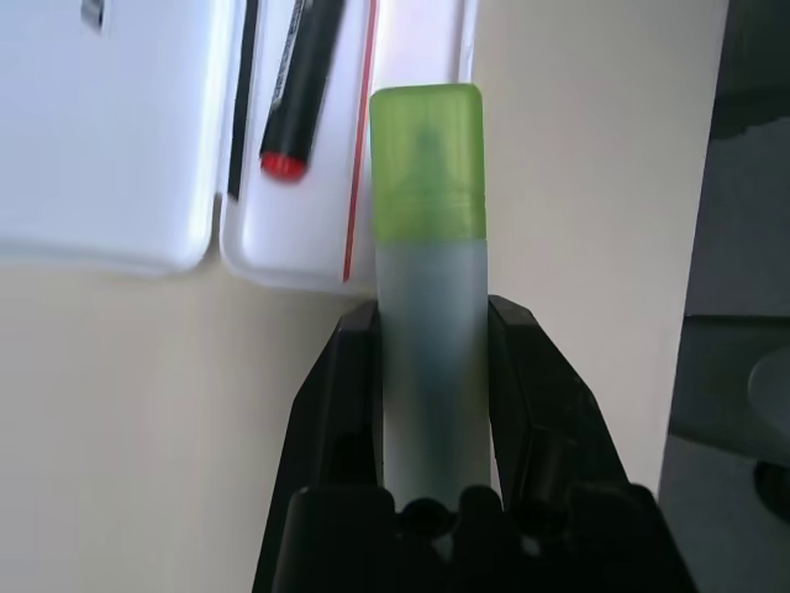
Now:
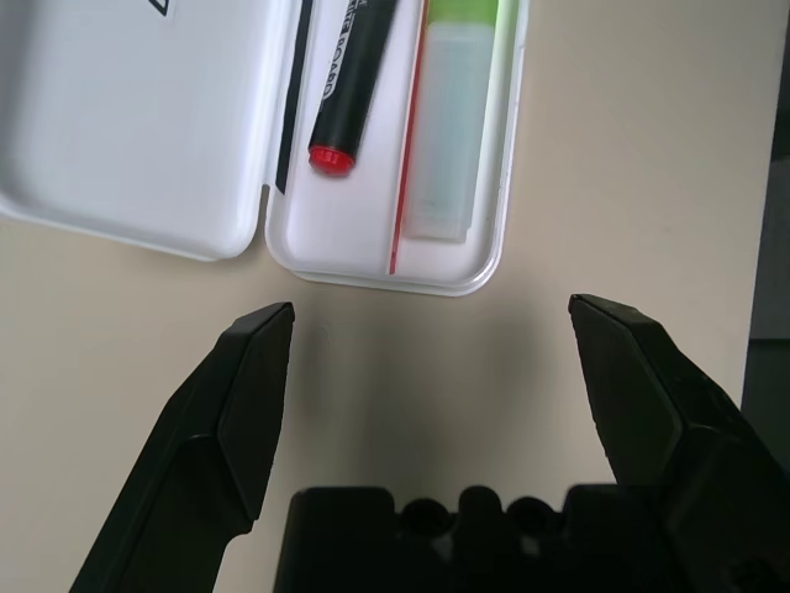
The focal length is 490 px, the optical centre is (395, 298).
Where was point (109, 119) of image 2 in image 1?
[48, 140]
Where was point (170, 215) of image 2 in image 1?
[121, 231]
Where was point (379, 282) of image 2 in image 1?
[335, 286]
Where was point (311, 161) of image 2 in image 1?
[263, 167]
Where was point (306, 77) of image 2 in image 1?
[255, 78]
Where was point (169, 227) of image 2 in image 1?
[121, 244]
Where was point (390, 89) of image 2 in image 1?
[341, 91]
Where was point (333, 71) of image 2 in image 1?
[282, 73]
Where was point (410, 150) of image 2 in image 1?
[362, 153]
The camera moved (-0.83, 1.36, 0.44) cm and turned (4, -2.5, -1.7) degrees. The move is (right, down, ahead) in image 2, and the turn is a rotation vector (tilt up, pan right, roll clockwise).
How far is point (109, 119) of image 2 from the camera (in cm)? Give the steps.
In image 1: (48, 140)
Lens distortion: small
With the camera's turn undone = (48, 140) rotated by (-4, 2.5, 1.7) degrees = (90, 172)
Parallax in y = 172 - 119 = 53 px
Pixels from centre = 172 - 298 = -126 px
Depth = (focal length * move down - pixels from centre * move ahead) / parallax = (490 * 1.36 - (-126) * 0.44) / 53 = (666.4 - (-55.44)) / 53 = 721.84 / 53 = 13.6 cm
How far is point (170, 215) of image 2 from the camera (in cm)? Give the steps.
In image 1: (121, 231)
Lens distortion: small
With the camera's turn undone = (121, 231) rotated by (-4, 2.5, 1.7) degrees = (152, 259)
Parallax in y = 259 - 215 = 44 px
Pixels from centre = 259 - 298 = -39 px
Depth = (focal length * move down - pixels from centre * move ahead) / parallax = (490 * 1.36 - (-39) * 0.44) / 44 = (666.4 - (-17.16)) / 44 = 683.56 / 44 = 15.5 cm
